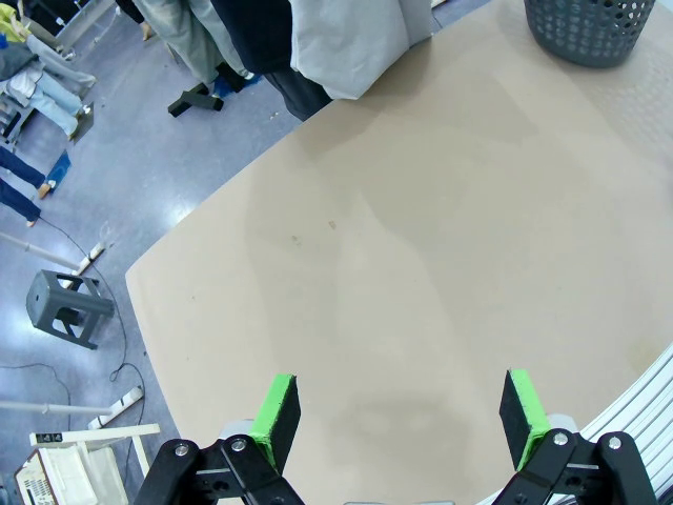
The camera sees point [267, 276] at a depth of 53.0 cm.
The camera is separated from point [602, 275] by 37.9 cm.
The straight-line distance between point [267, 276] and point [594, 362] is 44.3 cm.
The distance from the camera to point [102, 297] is 189.0 cm.
